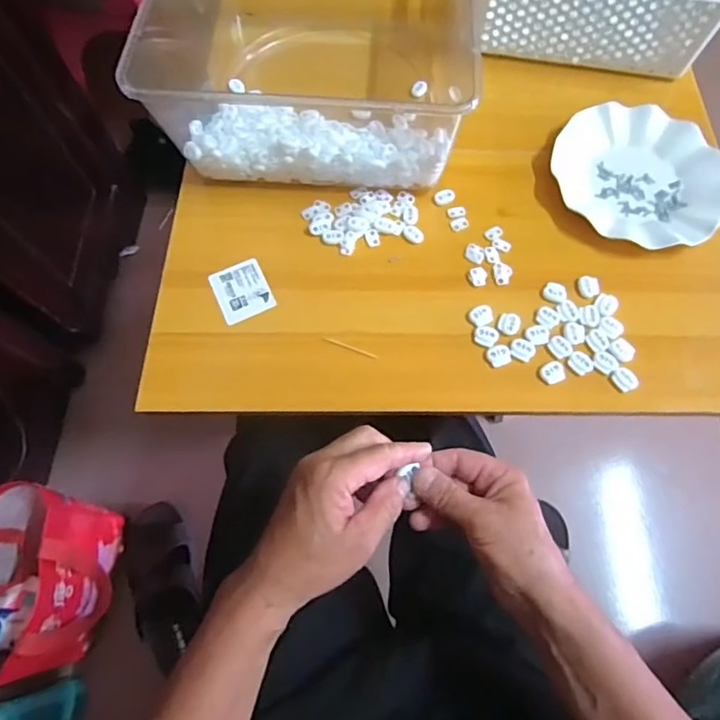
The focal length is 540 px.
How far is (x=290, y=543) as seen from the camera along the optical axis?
357 millimetres

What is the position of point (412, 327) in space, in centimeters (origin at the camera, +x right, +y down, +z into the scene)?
(5.2, -3.3, 50.9)

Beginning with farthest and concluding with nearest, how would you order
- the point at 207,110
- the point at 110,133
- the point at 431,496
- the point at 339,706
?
the point at 110,133, the point at 207,110, the point at 339,706, the point at 431,496

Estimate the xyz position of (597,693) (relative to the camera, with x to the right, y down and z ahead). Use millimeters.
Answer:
(151, 208, 347)

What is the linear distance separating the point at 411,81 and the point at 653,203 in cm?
30.9

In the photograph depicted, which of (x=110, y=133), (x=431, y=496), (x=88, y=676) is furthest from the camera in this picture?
(x=110, y=133)

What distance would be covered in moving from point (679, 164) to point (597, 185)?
96mm

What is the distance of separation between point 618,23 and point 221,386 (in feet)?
1.870

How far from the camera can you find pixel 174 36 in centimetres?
79.4

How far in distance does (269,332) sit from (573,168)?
0.361m

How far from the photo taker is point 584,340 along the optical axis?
0.487 meters

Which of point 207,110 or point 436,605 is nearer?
point 436,605

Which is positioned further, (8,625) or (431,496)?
(8,625)

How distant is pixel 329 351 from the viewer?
1.669ft

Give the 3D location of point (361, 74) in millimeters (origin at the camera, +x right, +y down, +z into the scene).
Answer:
(2, -346, 617)

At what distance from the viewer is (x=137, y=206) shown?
1111mm

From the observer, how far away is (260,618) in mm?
352

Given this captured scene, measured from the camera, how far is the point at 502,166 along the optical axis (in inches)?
22.16

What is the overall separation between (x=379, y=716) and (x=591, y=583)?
2.445 feet

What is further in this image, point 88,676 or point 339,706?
point 88,676

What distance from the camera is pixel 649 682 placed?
342 mm

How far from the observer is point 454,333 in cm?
50.2

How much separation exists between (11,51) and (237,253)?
52.4 centimetres
